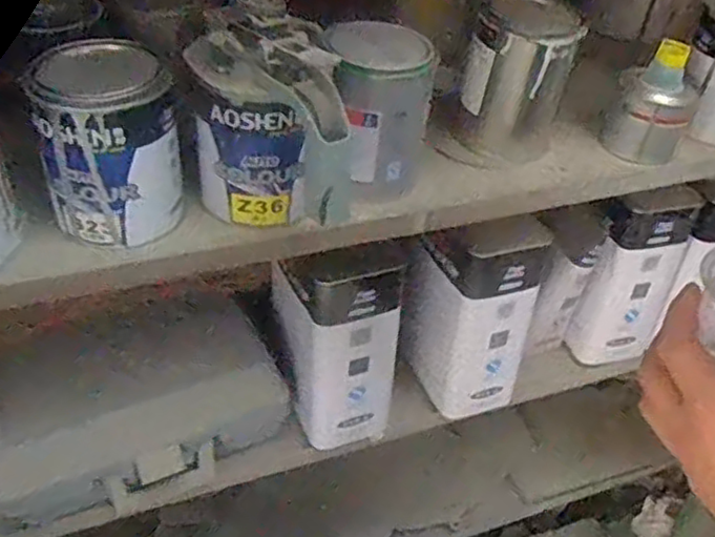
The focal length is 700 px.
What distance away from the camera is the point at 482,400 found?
88.3 cm

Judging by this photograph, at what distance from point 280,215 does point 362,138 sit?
0.335ft

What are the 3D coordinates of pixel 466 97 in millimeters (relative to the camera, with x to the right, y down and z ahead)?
(110, -173, 703)

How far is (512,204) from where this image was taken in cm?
67.0

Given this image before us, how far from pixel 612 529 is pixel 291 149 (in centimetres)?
112.8

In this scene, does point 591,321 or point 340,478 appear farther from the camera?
point 340,478

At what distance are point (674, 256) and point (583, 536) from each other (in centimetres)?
72.2

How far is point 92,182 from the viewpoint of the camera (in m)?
0.53

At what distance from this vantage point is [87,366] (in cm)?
73.2

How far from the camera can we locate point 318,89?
20.94 inches

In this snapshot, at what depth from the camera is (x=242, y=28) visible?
0.53m

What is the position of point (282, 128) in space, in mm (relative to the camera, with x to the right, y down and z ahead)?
(-59, -110, 550)

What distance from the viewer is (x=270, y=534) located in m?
1.17

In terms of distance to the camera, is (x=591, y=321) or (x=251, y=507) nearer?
(x=591, y=321)

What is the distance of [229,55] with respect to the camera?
0.52 meters

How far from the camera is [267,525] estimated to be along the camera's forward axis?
3.842ft

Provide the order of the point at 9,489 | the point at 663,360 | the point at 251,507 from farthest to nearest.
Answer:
the point at 251,507 > the point at 9,489 > the point at 663,360

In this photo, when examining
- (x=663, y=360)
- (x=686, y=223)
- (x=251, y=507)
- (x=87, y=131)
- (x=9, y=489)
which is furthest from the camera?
(x=251, y=507)

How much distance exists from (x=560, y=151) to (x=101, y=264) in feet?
1.55

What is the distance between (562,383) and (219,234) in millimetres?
620

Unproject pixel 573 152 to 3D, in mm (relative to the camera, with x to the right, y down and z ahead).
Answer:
(229, -122, 737)

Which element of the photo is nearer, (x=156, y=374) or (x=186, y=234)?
(x=186, y=234)

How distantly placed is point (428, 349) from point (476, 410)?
11.3 centimetres
